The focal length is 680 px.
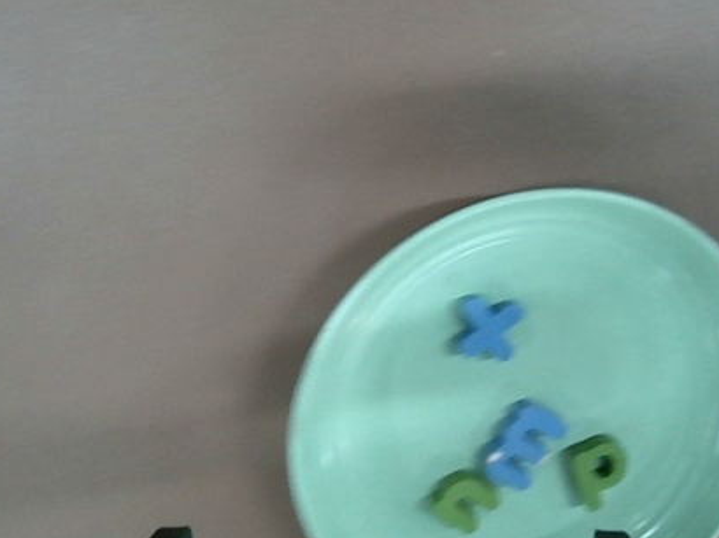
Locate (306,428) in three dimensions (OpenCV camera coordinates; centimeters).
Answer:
(-2.0, 6.0, 25.6)

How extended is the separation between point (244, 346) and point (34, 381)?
79 millimetres

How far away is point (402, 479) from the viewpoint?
286mm

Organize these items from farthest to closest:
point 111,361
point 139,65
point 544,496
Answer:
point 544,496
point 111,361
point 139,65

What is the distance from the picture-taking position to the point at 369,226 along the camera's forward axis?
0.266 metres

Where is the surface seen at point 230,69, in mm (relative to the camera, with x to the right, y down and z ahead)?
(-44, -70, 250)

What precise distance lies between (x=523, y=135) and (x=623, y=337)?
3.76 inches

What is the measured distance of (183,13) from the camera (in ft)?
0.802

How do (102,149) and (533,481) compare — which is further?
(533,481)

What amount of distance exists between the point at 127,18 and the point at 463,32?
11.6cm

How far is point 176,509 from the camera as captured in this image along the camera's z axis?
11.31 inches

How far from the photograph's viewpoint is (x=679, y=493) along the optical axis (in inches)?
11.34

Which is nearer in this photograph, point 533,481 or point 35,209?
point 35,209

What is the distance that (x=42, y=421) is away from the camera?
27.4 cm

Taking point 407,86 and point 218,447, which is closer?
point 407,86

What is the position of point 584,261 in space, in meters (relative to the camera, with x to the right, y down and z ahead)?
(0.091, -0.003, 0.268)

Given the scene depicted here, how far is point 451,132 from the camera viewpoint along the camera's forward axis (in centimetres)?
25.9

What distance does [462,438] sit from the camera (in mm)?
284

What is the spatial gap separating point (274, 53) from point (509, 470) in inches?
7.43

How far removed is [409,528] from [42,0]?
24.2cm

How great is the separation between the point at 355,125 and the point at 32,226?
121mm

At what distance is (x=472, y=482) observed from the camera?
281mm

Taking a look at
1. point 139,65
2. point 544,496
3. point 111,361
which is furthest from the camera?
point 544,496
